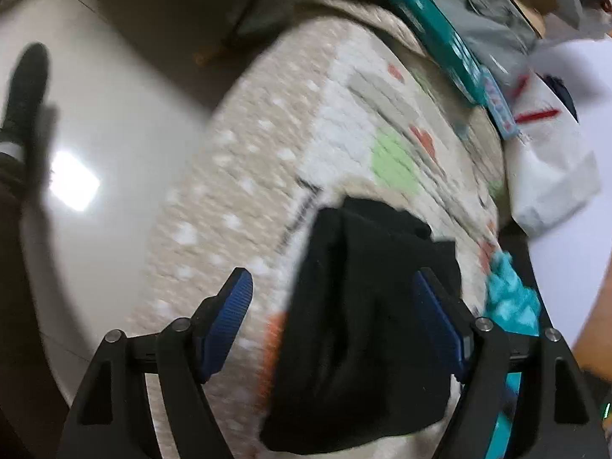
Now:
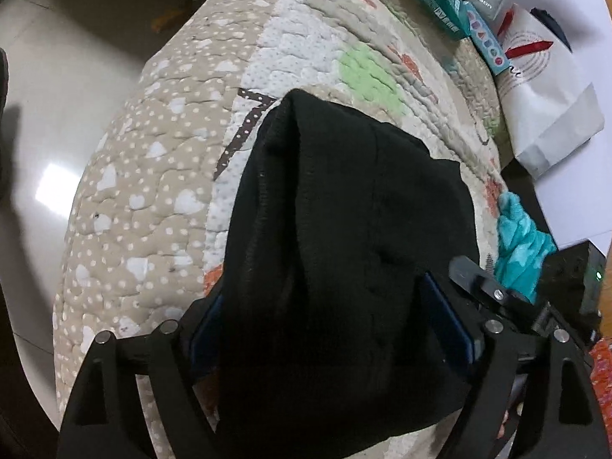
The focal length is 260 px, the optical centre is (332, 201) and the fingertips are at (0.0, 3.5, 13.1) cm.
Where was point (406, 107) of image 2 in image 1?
[419, 186]
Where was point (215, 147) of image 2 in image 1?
[279, 226]
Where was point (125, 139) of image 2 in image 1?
[202, 205]
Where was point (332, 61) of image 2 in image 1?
[366, 150]
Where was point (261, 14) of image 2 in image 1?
[313, 101]
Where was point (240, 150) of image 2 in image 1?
[298, 231]
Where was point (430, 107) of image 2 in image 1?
[439, 183]
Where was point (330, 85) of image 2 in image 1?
[363, 174]
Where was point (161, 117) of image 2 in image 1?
[233, 193]
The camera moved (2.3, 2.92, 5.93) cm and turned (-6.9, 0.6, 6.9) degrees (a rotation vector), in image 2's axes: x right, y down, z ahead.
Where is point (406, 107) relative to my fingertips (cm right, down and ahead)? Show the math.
Match in image 1: (419, 186)
Lens distortion: too large to triangulate
Depth by eye ~ 26.6 cm
Right of the camera ~ 8.1 cm
Down from the camera ~ -10.3 cm
From the fingertips = (right, down, depth) - fingertips = (8.1, -10.3, 26.6) - (0.0, 3.5, 13.1) = (8.1, -13.8, 13.5) cm
Between the fingers? no
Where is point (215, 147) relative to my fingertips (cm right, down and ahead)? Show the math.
Match in image 1: (279, 226)
Lens distortion: too large to triangulate
Depth by eye ~ 12.5 cm
Right of the camera ~ -6.2 cm
Down from the camera ~ -2.9 cm
From the fingertips = (right, down, depth) - fingertips = (-6.2, -2.9, 12.5) - (0.0, 3.5, 13.1) = (-6.2, -6.4, -0.6) cm
Between the fingers? no
